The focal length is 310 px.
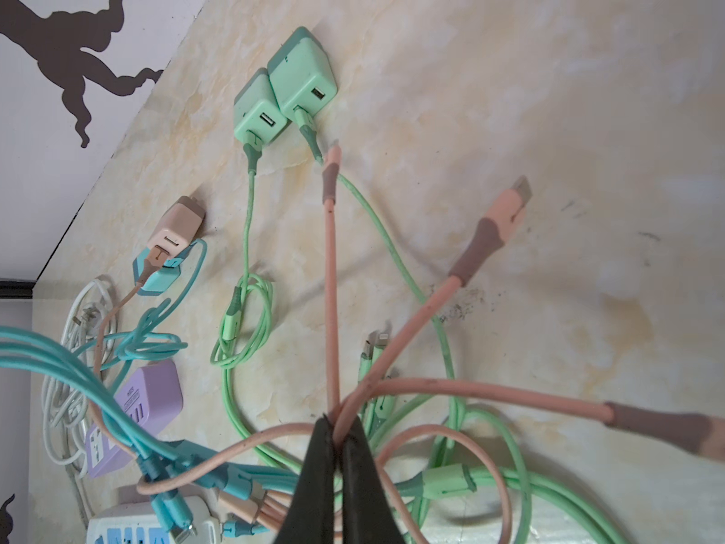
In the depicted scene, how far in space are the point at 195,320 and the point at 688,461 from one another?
32.4 cm

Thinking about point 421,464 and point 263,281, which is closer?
point 421,464

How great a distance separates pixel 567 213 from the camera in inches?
5.65

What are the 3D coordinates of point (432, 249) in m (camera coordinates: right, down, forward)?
(0.038, -0.012, 0.173)

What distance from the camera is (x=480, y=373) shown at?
0.515 feet

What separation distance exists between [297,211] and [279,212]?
19 millimetres

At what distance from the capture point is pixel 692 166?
0.125m

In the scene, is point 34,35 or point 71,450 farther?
point 71,450

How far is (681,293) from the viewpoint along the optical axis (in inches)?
4.91

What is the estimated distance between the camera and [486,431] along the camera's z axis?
6.05 inches

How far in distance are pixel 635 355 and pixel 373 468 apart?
0.119m

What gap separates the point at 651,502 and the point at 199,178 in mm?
374

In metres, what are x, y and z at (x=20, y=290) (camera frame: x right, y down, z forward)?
(-0.801, 0.041, 0.647)

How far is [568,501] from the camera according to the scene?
0.443 feet

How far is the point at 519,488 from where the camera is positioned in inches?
5.53

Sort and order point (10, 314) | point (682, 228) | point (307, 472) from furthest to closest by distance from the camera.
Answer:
point (10, 314)
point (682, 228)
point (307, 472)

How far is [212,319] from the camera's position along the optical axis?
10.78 inches

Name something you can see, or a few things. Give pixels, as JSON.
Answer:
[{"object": "pink cable", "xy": [331, 282]}]
